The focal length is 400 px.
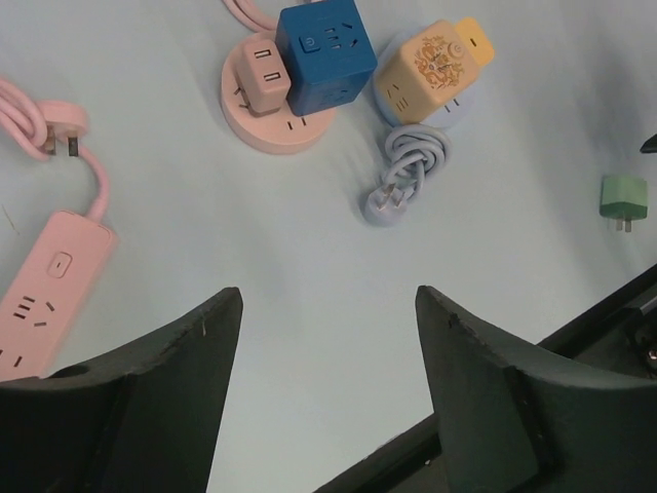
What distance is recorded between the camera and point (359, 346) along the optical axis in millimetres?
372

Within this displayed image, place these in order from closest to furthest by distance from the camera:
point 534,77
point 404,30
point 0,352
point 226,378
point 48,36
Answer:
1. point 226,378
2. point 0,352
3. point 48,36
4. point 404,30
5. point 534,77

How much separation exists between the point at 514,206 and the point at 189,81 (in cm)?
34.4

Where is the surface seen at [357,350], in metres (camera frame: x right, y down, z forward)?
(0.024, 0.093, 0.371)

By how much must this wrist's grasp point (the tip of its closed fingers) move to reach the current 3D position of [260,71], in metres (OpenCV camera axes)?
(-0.050, -0.146, 0.137)

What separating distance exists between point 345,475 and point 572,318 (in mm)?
296

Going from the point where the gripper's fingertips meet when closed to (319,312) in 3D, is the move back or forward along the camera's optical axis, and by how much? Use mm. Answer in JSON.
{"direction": "forward", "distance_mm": 213}

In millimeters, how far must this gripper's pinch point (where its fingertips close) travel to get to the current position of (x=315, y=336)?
220

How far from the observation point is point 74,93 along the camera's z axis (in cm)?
31.7

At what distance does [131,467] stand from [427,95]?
1.019 feet

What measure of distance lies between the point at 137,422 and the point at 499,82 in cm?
47.0

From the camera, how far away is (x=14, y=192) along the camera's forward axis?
0.30 metres

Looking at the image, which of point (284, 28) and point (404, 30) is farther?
point (404, 30)

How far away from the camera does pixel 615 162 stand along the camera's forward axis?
47.2 cm

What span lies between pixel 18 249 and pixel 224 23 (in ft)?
0.82

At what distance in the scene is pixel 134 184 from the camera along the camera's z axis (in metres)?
0.33

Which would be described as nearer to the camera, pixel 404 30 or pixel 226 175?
pixel 226 175

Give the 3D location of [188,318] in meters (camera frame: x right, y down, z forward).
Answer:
(-0.040, 0.019, 0.111)

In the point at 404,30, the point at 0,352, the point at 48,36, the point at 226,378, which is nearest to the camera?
the point at 226,378

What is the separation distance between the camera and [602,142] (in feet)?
1.53

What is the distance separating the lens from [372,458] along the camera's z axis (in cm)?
37.1

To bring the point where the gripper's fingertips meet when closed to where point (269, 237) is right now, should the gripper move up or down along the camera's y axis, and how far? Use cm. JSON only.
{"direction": "up", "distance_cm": 2.8}

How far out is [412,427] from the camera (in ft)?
1.26

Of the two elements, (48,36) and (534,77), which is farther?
(534,77)

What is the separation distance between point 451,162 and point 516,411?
370 millimetres

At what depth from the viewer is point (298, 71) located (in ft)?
0.94

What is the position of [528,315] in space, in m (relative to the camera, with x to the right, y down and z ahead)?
(0.209, 0.071, 0.426)
